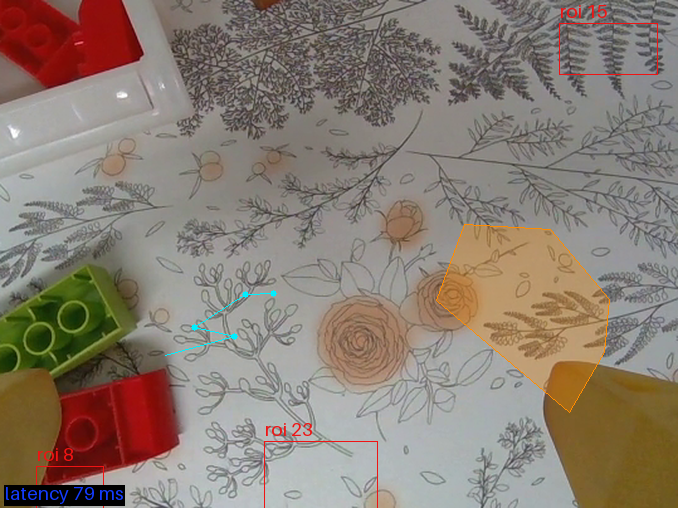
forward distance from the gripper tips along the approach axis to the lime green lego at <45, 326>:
9 centimeters.
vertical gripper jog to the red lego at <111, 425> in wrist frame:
9 centimeters down.
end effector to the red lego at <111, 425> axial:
7 centimeters.
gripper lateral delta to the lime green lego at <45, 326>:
11 centimeters left.
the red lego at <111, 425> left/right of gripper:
Left.
